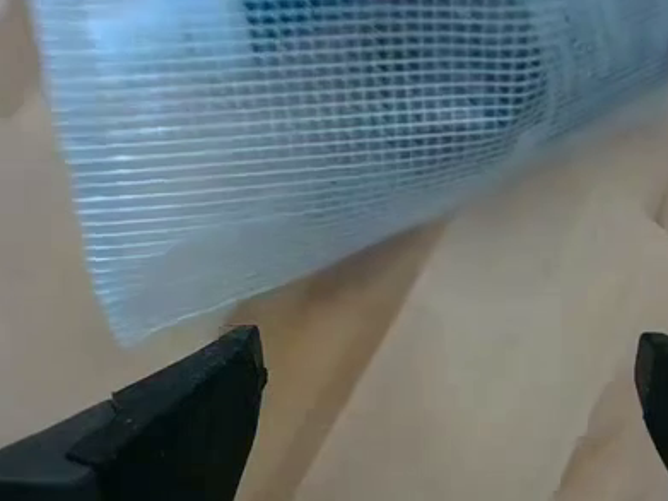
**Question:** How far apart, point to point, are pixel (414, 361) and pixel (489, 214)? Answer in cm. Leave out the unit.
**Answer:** 5.8

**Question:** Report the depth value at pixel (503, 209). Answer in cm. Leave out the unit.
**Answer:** 19.2

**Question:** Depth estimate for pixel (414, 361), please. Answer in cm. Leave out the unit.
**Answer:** 17.7

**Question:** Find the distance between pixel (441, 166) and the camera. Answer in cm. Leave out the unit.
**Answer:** 15.3

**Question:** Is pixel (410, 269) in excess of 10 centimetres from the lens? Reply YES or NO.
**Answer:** YES

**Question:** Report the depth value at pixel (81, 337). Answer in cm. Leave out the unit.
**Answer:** 14.9

